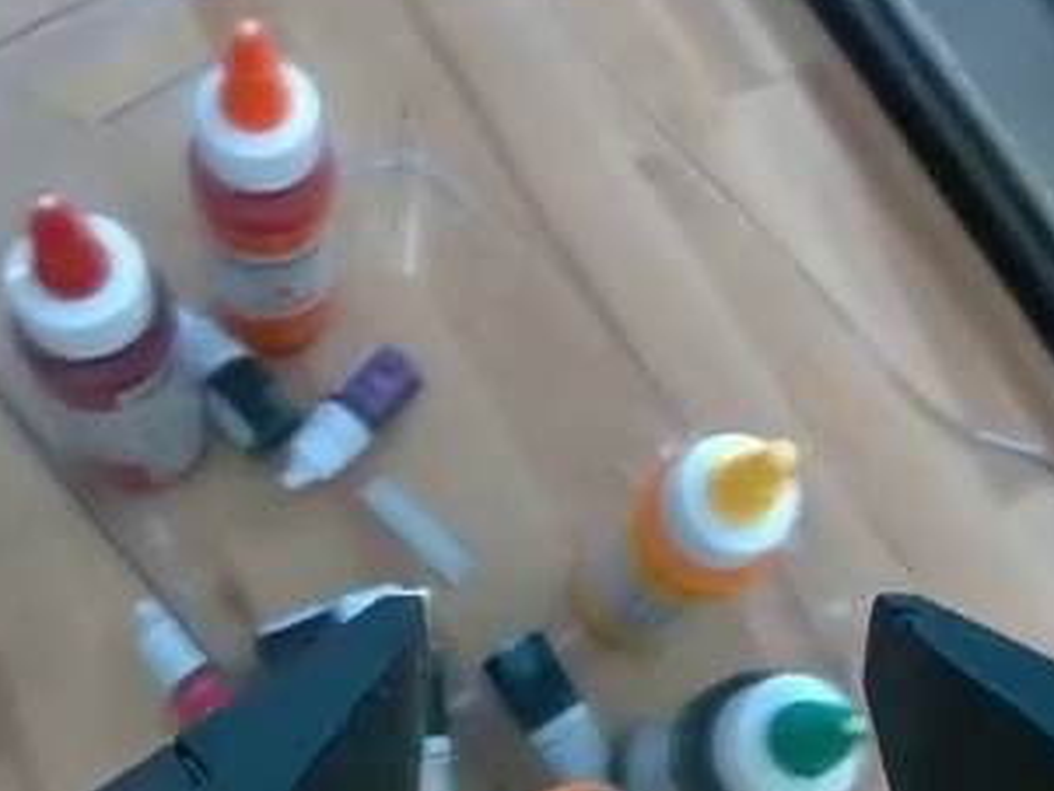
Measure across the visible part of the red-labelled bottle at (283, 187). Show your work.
Actual size ≈ 3.2 cm
Endpoints: (194, 187), (334, 187)
Apparent size = 334 - 194 = 140 px
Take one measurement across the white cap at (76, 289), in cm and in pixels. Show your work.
Actual size ≈ 3.1 cm
Endpoints: (45, 352), (111, 221)
Apparent size = sqrt((111 - 45)^2 + (352 - 221)^2) = 147 px
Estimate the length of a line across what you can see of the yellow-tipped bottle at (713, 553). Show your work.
Actual size ≈ 3.3 cm
Endpoints: (638, 496), (755, 585)
Apparent size = sqrt((755 - 638)^2 + (585 - 496)^2) = 147 px
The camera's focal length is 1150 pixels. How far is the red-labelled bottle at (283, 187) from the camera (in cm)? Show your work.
Depth = focal length * actual size / apparent size = 1150 * 3.2 / 140 = 26.3 cm
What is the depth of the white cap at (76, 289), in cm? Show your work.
Depth = focal length * actual size / apparent size = 1150 * 3.1 / 147 = 24.3 cm
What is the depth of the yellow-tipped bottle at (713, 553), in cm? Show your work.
Depth = focal length * actual size / apparent size = 1150 * 3.3 / 147 = 25.8 cm
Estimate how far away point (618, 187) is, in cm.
38.4
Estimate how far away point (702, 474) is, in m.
0.246
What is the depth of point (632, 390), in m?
0.360
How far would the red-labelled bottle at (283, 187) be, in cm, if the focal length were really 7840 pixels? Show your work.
Depth = focal length * actual size / apparent size = 7840 * 3.2 / 140 = 179.2 cm
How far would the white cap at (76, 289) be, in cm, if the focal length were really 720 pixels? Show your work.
Depth = focal length * actual size / apparent size = 720 * 3.1 / 147 = 15.2 cm
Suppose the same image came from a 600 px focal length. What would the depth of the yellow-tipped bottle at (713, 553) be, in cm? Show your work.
Depth = focal length * actual size / apparent size = 600 * 3.3 / 147 = 13.5 cm
